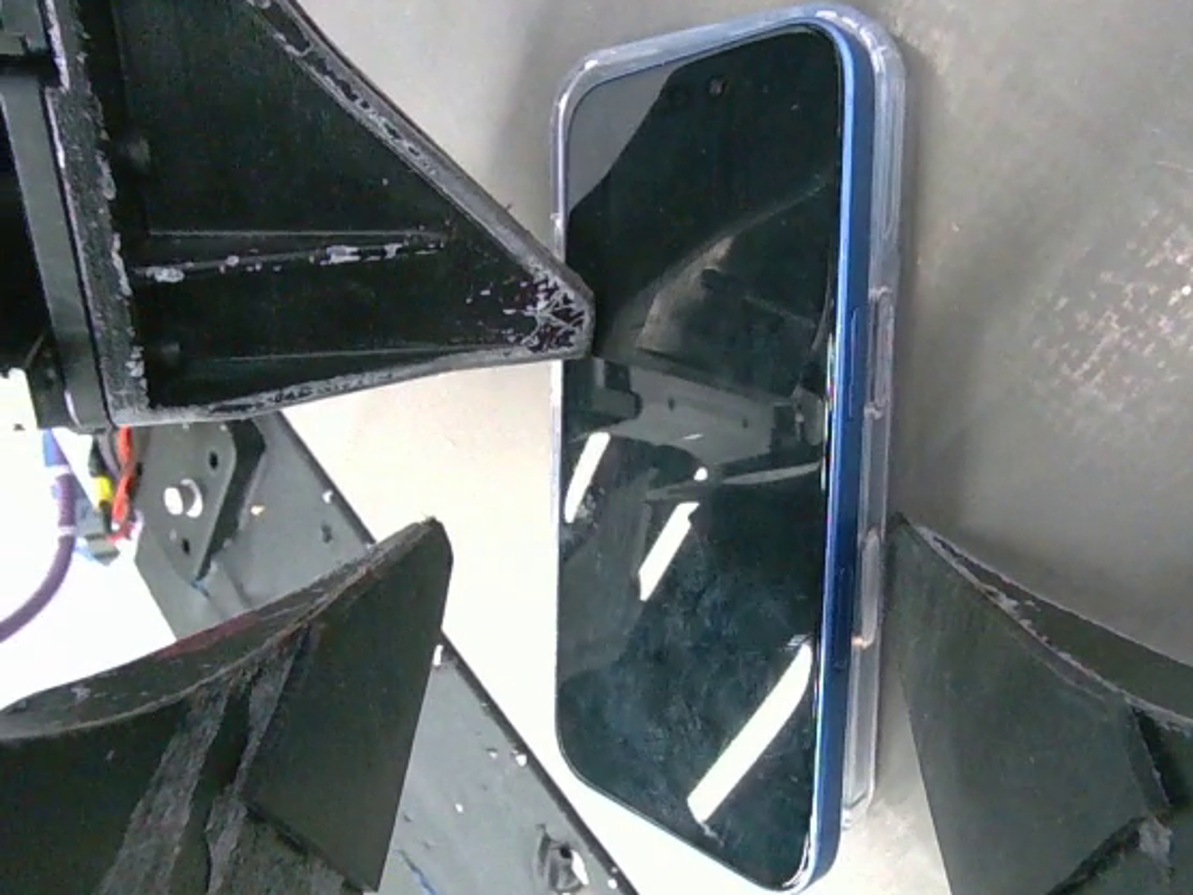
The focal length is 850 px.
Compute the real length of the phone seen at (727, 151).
Best guess, 154 mm.
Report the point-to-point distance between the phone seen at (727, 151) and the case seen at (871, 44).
It's about 29 mm.
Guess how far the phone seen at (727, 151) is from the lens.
The depth is 146 mm.
